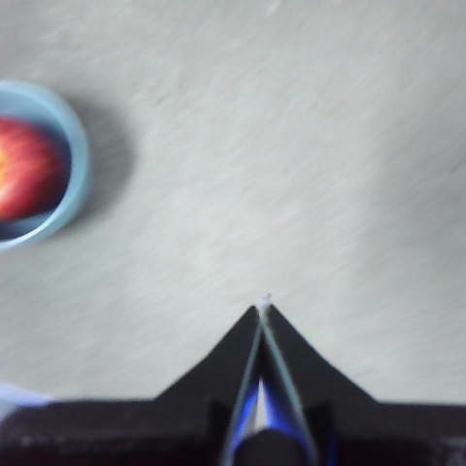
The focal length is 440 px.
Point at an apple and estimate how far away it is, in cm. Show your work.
Pixel: (7, 172)
Edges: (6, 116), (6, 220)
Span in the image = 220 - 116 = 104 px
True span ≈ 7.1 cm
Depth = focal length * true span / span in the image = 440 * 7.1 / 104 = 30.0 cm
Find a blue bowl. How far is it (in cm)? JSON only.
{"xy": [28, 102], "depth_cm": 32.1}
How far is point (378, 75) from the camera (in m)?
0.377
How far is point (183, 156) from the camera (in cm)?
36.1
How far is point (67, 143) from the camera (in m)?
0.332
